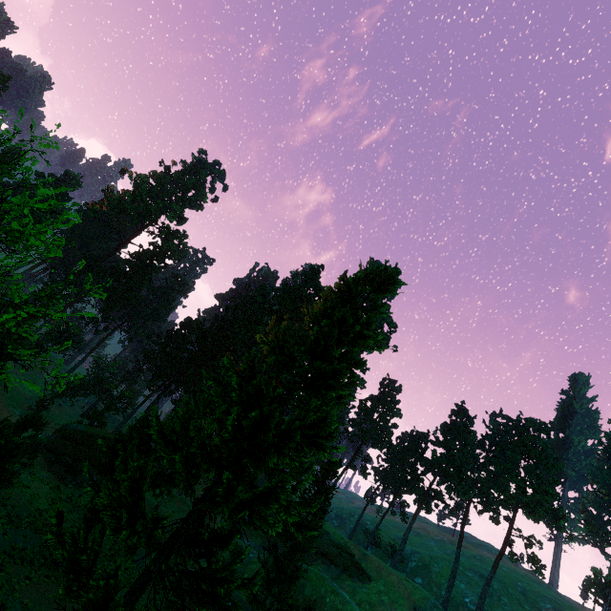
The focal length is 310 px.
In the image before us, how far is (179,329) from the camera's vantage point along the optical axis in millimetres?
61594

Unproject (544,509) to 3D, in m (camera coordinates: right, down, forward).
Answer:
(36.89, 31.44, 47.12)

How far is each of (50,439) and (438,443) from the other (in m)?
57.3

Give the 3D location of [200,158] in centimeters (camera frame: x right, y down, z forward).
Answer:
(-2445, -3419, 7081)

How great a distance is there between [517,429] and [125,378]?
75.8 m

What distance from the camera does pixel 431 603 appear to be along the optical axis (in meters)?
41.6

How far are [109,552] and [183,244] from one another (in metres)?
54.5

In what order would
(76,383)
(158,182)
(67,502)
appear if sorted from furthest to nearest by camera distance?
(158,182) → (76,383) → (67,502)

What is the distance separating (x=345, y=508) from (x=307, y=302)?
5398 centimetres

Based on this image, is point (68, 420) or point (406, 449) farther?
point (406, 449)

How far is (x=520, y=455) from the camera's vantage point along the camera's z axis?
56500mm

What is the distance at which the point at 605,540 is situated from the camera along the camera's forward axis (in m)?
66.6

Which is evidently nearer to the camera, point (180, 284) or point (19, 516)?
point (19, 516)

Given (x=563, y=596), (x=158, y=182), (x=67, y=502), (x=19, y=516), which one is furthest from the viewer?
(x=563, y=596)

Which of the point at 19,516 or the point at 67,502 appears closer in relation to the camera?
the point at 19,516

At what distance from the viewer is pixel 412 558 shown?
60062 mm

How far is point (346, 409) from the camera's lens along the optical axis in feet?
248

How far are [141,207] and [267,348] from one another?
5421 centimetres

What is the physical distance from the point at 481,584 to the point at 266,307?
66575 mm

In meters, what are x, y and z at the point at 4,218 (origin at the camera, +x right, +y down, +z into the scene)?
(-7.90, -2.29, 8.02)

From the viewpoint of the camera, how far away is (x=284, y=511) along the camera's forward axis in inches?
428

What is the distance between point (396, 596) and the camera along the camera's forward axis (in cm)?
4044

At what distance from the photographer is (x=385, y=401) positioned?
2419 inches
